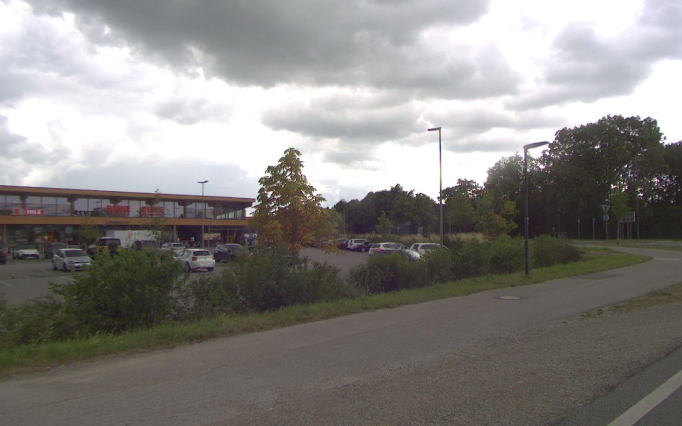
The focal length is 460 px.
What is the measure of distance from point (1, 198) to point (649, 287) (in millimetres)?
70598

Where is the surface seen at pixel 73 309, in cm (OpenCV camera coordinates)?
(-550, 190, 939)

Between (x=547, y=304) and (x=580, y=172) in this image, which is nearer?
(x=547, y=304)

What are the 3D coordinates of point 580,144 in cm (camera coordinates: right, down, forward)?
(3260, -898, 6408)

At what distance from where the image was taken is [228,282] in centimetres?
1237

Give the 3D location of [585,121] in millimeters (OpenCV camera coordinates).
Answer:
(35250, -12703, 68028)

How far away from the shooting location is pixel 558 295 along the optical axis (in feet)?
35.0

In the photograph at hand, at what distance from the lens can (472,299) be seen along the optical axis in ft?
33.3

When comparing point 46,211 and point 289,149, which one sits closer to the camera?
point 289,149

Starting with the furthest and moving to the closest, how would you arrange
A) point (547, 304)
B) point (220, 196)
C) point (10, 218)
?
point (220, 196), point (10, 218), point (547, 304)

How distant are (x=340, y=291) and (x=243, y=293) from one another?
312 centimetres

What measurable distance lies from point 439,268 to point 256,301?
6.79 meters

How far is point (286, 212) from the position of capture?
50.8 ft

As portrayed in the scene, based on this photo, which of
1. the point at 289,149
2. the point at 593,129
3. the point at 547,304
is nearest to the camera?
the point at 547,304

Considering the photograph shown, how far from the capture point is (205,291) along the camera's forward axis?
1039cm

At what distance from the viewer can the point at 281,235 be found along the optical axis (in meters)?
14.9

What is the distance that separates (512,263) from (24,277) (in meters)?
26.3

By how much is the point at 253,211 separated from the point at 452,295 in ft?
25.3

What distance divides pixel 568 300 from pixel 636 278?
5281 mm

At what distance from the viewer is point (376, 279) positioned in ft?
51.8

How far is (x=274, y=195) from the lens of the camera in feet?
50.8

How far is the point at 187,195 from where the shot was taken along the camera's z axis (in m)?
73.8

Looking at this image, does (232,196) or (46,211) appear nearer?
(46,211)
